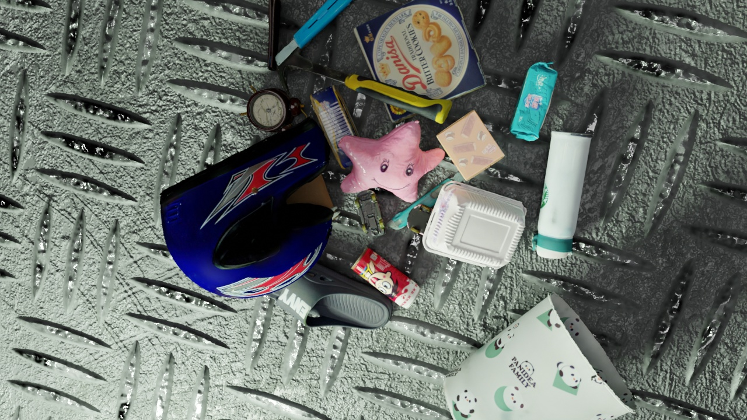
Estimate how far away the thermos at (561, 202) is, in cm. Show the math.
Opposite edges: (571, 132), (550, 259)
Real size across the line of sight ≈ 22.6 cm
Size in pixels = √((571 - 550)² + (259 - 132)²) = 129 px
Focal length ≈ 540 px
Depth = focal length · real size / size in pixels = 540 · 22.6 / 129 = 94.6 cm
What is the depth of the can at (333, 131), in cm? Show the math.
Opposite edges: (317, 91), (351, 166)
Real size across the line of sight ≈ 15.0 cm
Size in pixels = √((351 - 317)² + (166 - 91)²) = 82 px
Depth = focal length · real size / size in pixels = 540 · 15.0 / 82 = 98.8 cm
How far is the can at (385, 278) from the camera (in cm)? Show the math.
Opposite edges: (358, 258), (415, 300)
Real size across the line of sight ≈ 13.6 cm
Size in pixels = √((415 - 358)² + (300 - 258)²) = 71 px
Depth = focal length · real size / size in pixels = 540 · 13.6 / 71 = 103.4 cm
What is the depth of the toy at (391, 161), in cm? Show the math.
Opposite edges: (343, 152), (445, 152)
Real size across the line of sight ≈ 17.6 cm
Size in pixels = 445 - 343 = 102 px
Depth = focal length · real size / size in pixels = 540 · 17.6 / 102 = 93.2 cm
